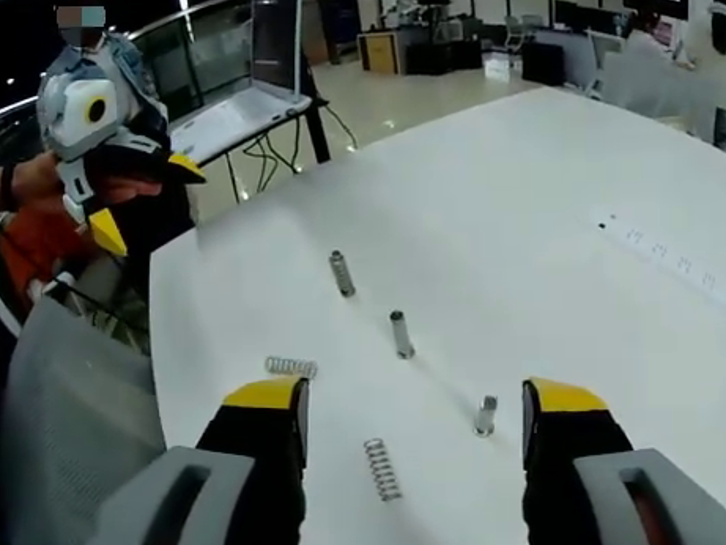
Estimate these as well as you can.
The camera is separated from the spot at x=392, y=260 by 401 mm.
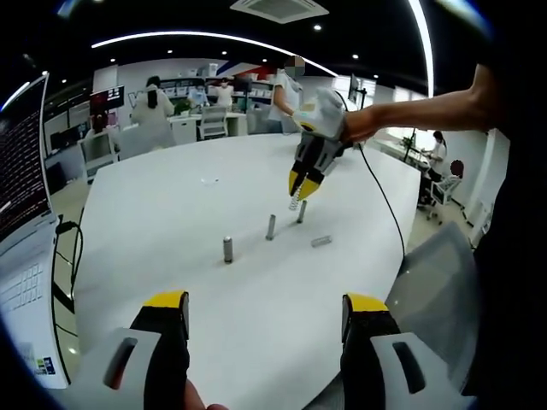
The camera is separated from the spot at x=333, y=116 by 230 mm.
